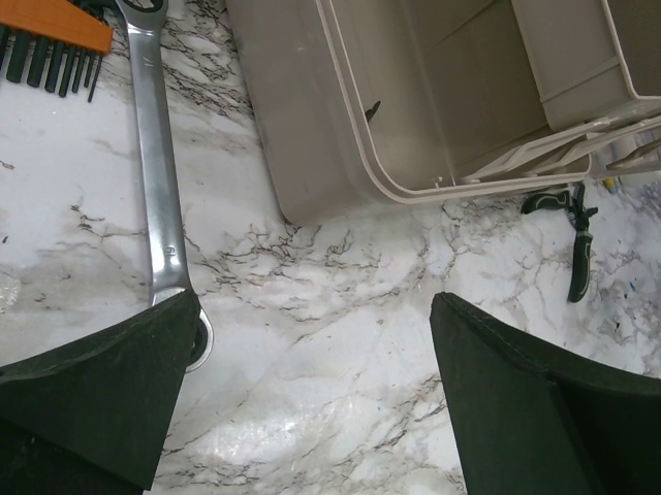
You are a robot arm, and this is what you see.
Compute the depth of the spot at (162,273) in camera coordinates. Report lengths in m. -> That's 0.212 metres.
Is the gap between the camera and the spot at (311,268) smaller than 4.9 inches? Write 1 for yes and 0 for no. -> 0
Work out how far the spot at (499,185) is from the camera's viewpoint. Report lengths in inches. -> 8.5 inches from the camera.
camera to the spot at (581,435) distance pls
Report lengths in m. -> 0.061 metres or so.
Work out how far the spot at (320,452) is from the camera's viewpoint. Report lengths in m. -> 0.247 metres from the camera.
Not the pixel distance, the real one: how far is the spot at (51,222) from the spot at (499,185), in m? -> I get 0.228 metres.
